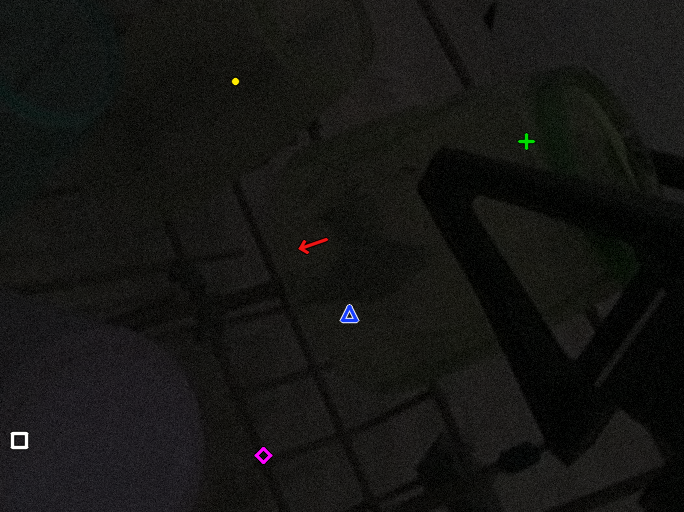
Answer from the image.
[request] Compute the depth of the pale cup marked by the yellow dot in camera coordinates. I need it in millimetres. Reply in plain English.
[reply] The pale cup marked by the yellow dot appears at a camera distance of 345 mm.
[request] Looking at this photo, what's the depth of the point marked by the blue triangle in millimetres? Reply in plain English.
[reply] From the lens, the point marked by the blue triangle is about 315 mm away.
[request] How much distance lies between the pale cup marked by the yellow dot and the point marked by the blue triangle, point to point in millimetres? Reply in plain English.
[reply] Going straight from the pale cup marked by the yellow dot to the point marked by the blue triangle covers 91 mm.
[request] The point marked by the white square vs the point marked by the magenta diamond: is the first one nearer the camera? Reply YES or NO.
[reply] YES
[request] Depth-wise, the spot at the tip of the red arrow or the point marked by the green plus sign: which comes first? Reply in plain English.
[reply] Depth-wise, of the spot at the tip of the red arrow and the point marked by the green plus sign, the nearer is the point marked by the green plus sign.
